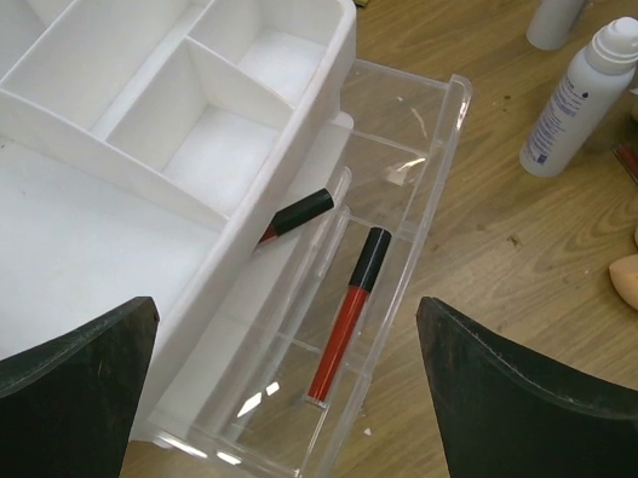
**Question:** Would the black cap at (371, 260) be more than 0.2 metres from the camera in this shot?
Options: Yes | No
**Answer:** Yes

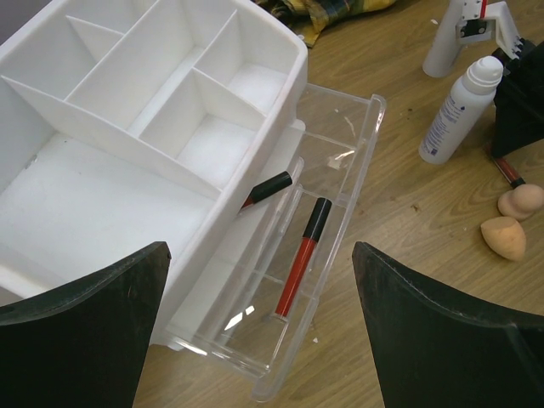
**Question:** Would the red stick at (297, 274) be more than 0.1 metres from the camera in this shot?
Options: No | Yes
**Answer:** Yes

